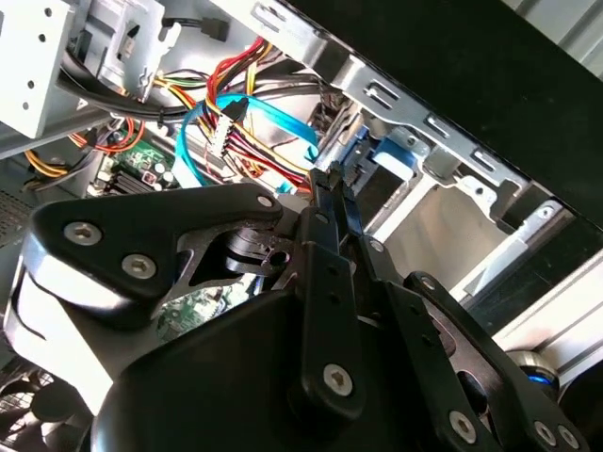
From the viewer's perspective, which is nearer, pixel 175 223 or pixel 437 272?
pixel 175 223

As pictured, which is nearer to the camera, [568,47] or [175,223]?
[175,223]

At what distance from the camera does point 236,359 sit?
0.221ft

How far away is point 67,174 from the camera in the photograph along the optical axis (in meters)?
0.311

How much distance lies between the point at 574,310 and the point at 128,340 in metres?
0.414

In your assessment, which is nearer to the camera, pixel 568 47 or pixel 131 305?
pixel 131 305

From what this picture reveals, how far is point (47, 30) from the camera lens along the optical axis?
0.139m

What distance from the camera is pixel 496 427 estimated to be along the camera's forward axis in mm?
86

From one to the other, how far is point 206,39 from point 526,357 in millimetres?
418

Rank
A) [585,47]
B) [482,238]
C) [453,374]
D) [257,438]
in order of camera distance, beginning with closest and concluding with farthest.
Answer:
1. [257,438]
2. [453,374]
3. [482,238]
4. [585,47]

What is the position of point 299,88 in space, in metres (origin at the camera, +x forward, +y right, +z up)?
(0.225, -0.001, 0.082)

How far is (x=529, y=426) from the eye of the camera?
0.259 ft

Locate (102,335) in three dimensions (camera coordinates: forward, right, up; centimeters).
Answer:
(6.8, -3.6, -2.0)

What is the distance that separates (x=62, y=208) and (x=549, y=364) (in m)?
0.456

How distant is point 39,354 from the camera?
8.0 centimetres

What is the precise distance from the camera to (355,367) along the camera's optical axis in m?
0.069

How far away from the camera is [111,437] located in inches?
1.97

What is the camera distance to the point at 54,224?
2.78 inches

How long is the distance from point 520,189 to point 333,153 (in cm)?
7.9

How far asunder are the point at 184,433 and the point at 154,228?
1.75 inches

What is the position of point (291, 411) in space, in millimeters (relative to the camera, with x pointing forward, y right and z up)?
(63, -1, -32)

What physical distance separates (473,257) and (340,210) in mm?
95

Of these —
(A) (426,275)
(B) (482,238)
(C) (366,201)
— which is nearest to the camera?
(A) (426,275)
